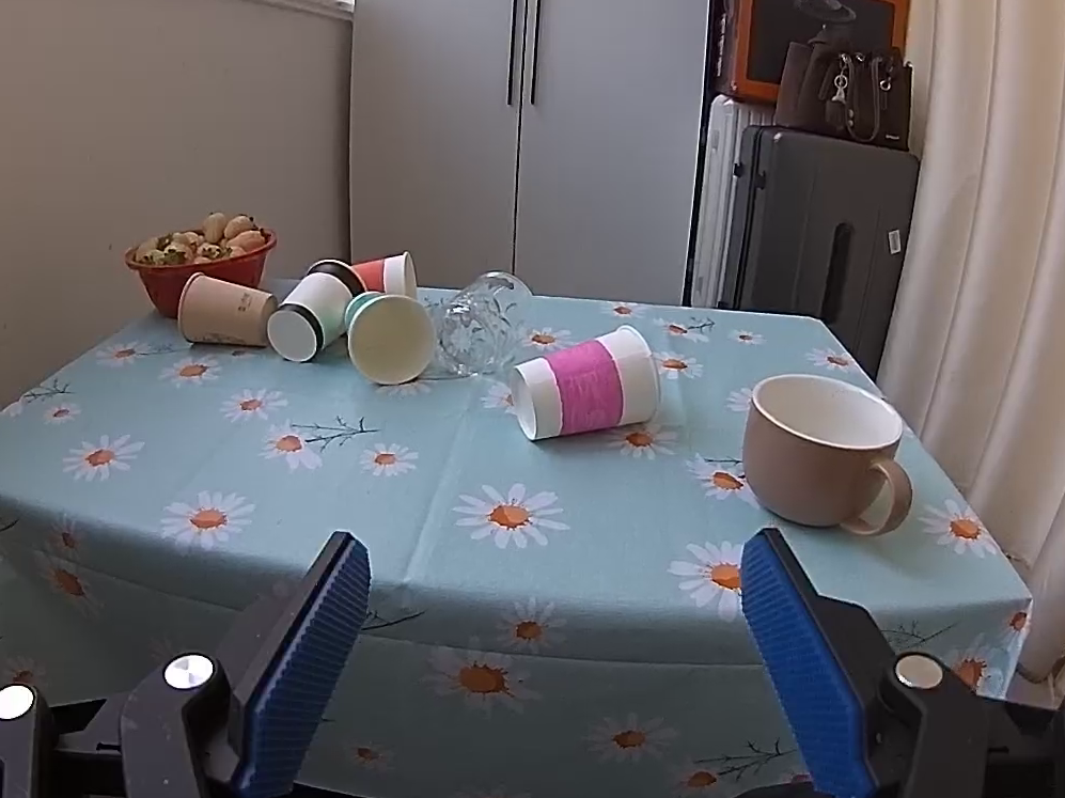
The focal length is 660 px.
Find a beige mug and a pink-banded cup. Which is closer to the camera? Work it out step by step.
Beige mug: pixel (826, 448), depth ~ 33.7 cm
Pink-banded cup: pixel (583, 381), depth ~ 44.2 cm
Depths: 33.7 < 44.2
Answer: beige mug
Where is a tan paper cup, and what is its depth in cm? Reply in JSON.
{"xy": [224, 309], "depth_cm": 55.9}
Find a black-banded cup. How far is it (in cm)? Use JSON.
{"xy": [311, 309], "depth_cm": 55.2}
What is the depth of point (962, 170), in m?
1.064
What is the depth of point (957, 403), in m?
1.083
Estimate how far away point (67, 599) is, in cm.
35.5
